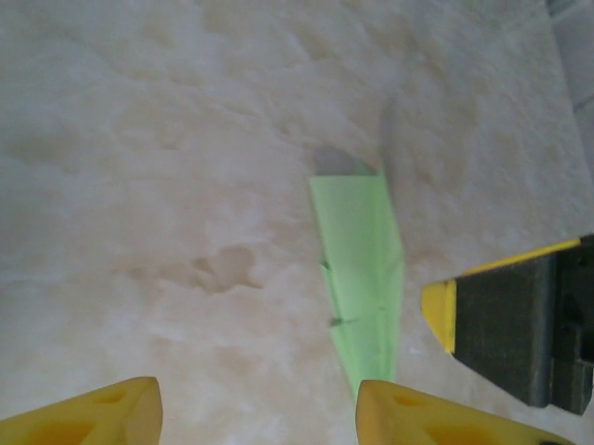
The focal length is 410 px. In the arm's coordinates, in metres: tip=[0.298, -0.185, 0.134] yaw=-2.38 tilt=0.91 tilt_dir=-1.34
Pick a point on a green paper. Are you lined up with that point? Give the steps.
Green paper: pixel (362, 267)
Going straight down, the gripper lands at: (117, 385)
Gap right in the image ≈ 0.162 m
Gap up in the image ≈ 0.079 m
Image right, in the arm's axes = (cos(yaw), sin(yaw)) = (cos(-2.38), sin(-2.38)) = (-0.724, -0.690)
Image up, in the arm's axes = (-sin(yaw), cos(yaw)) = (0.690, -0.724)
Move = gap right × image right + gap up × image up = 0.162 × (-0.724, -0.690) + 0.079 × (0.690, -0.724) = (-0.063, -0.169) m
Goal = tip + move = (0.298, -0.185) + (-0.063, -0.169) = (0.235, -0.354) m
Length of the move = √((-0.063)² + (-0.169)²) = 0.180 m
Lined up (within 0.02 m)? 0.180 ≥ 0.02, so no
